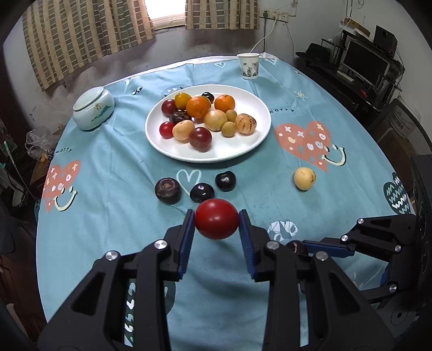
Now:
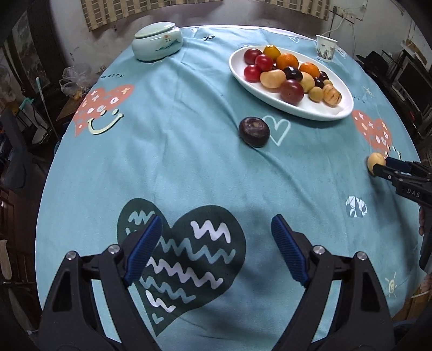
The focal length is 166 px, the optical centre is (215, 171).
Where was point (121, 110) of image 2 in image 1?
[75, 187]
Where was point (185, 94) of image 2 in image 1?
[117, 165]
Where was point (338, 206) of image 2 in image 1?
hidden
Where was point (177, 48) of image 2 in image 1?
[110, 112]
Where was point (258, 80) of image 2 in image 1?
[172, 135]
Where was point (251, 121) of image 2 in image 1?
[163, 182]
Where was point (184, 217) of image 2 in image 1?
hidden
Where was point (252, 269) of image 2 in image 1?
[183, 299]
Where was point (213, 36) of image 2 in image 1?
[141, 88]
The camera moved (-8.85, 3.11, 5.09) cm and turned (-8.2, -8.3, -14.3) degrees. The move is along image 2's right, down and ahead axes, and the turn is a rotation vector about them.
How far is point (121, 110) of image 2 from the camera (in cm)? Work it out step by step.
In image 1: (75, 187)
Lens distortion: too large to triangulate
Depth ≈ 23.9 cm
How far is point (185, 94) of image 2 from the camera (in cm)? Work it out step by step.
In image 1: (117, 165)
Lens distortion: too large to triangulate
Depth ≈ 25.3 cm
